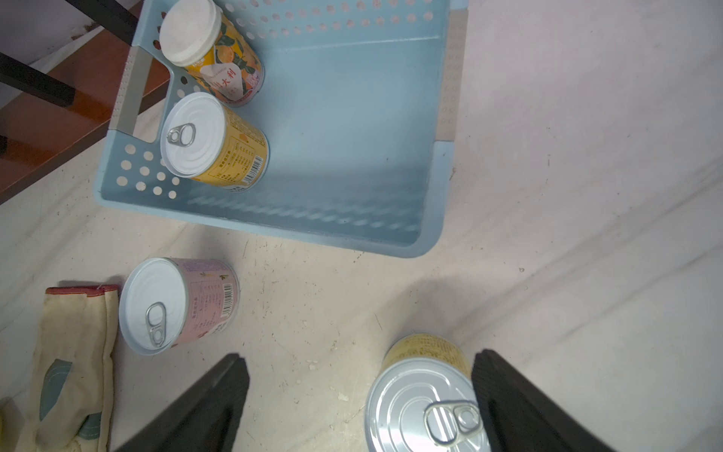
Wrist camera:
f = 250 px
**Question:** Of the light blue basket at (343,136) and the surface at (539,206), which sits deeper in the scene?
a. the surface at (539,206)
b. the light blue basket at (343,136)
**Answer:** b. the light blue basket at (343,136)

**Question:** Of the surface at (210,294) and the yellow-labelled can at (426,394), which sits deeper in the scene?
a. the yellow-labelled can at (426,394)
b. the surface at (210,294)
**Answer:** b. the surface at (210,294)

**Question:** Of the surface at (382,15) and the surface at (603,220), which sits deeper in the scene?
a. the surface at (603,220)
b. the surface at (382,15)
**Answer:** b. the surface at (382,15)

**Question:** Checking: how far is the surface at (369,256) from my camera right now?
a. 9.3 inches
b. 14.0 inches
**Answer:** a. 9.3 inches

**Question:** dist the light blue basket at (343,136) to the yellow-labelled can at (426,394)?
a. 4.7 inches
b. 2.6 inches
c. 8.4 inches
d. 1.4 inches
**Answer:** c. 8.4 inches

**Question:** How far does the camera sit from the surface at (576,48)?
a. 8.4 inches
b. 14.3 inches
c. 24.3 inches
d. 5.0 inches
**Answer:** a. 8.4 inches

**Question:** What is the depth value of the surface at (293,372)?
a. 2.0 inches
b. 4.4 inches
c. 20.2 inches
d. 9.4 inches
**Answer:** d. 9.4 inches

